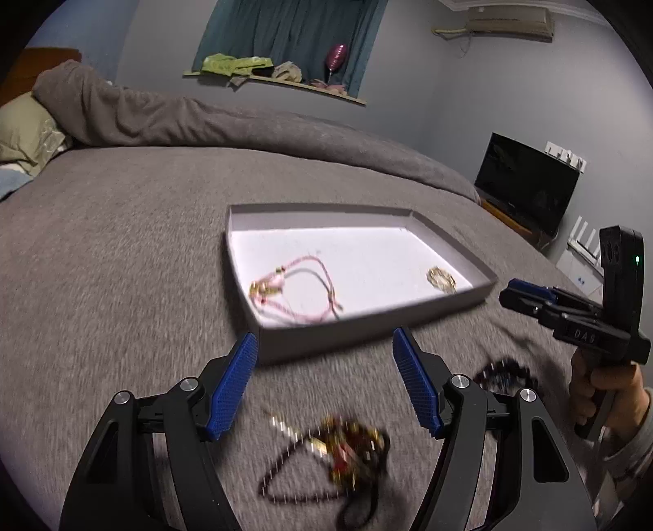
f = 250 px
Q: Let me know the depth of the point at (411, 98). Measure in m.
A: 1.995 m
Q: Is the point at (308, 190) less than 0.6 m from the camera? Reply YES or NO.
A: YES
